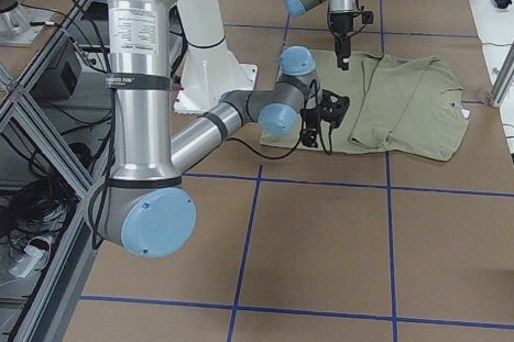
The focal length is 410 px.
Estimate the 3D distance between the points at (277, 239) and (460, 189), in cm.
57.2
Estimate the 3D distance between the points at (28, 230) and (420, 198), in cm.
183.9
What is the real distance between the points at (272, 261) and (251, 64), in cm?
82.0
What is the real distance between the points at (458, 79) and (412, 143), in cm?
40.2
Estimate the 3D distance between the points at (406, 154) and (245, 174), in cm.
51.6
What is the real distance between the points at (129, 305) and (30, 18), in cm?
145.8
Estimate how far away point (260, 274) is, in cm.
107.0
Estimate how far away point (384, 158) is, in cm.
130.2
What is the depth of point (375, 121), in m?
1.38
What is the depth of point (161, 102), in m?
0.62
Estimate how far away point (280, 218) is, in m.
1.17
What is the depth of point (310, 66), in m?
0.90
